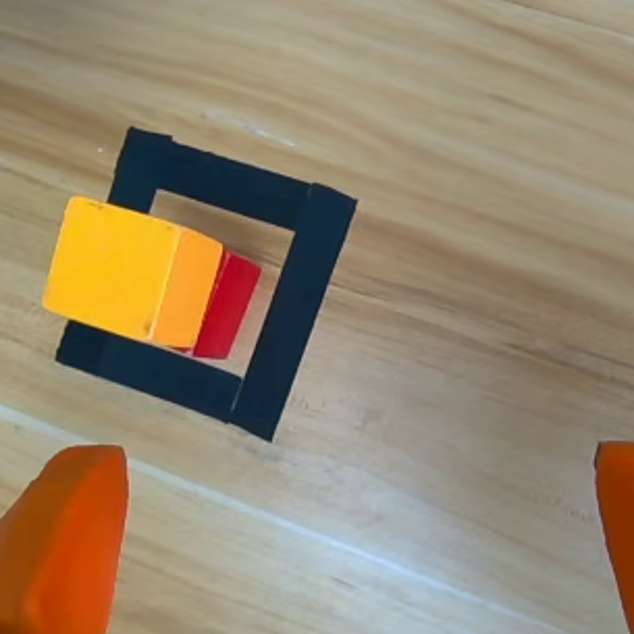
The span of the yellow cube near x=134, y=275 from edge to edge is 37 millimetres.
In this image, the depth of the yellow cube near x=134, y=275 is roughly 255 millimetres.
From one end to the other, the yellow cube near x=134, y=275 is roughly 53 millimetres.
